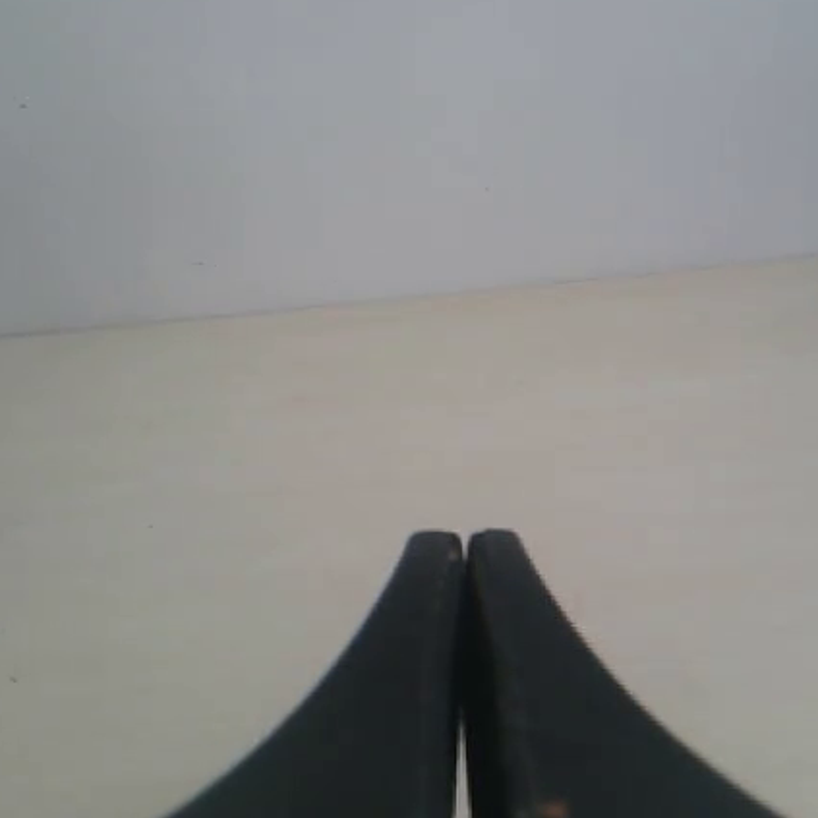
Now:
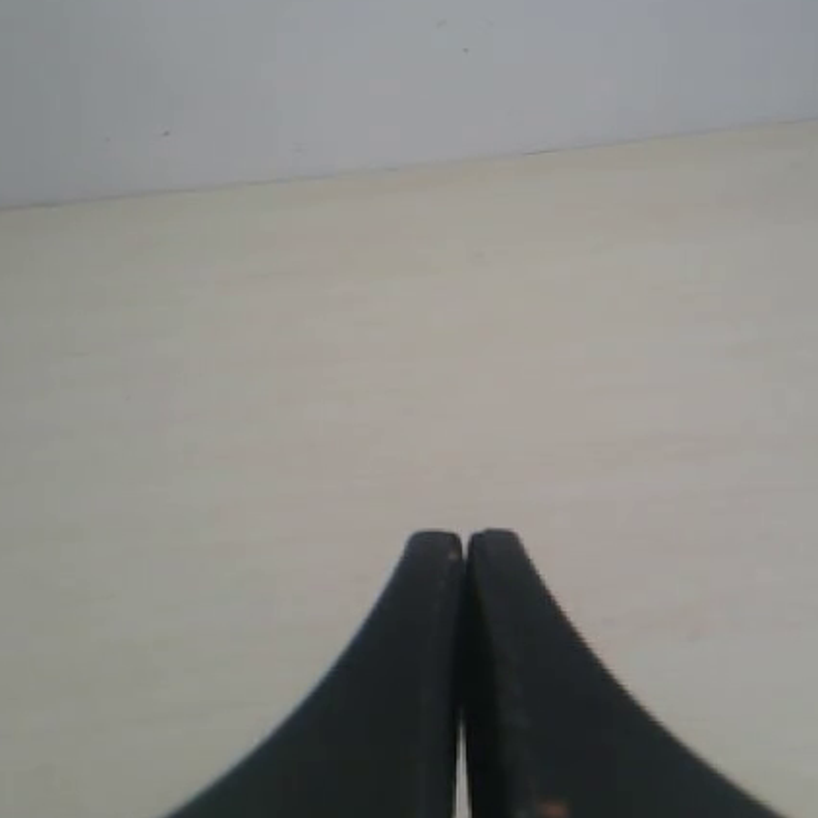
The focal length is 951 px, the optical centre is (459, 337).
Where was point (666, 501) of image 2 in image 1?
[684, 645]
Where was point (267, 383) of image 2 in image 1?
[288, 514]
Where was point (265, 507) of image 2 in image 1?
[284, 644]
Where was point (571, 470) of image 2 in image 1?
[588, 610]
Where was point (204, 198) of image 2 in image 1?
[230, 325]
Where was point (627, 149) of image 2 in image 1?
[640, 282]
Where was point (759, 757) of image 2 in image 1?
out of view
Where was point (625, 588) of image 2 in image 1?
hidden
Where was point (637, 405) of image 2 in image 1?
[653, 542]
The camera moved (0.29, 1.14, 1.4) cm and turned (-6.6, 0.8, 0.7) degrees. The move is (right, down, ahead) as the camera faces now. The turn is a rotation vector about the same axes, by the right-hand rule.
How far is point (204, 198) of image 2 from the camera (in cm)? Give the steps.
Same point in image 1: (230, 325)
Lens distortion: small
Corrected for the turn = (230, 325) rotated by (6.6, -0.8, -0.7) degrees = (213, 217)
Shift in y = 217 - 198 = 19 px
Pixels from centre = 217 - 337 = -120 px
Depth = (focal length * move down - pixels from centre * move ahead) / shift = (951 * 1.14 - (-120) * 1.4) / 19 = (1084.14 - (-168)) / 19 = 1252.14 / 19 = 65.9 cm
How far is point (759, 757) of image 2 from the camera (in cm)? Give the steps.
Same point in image 1: out of view, so can't triangulate
Estimated depth ~ 29.3 cm
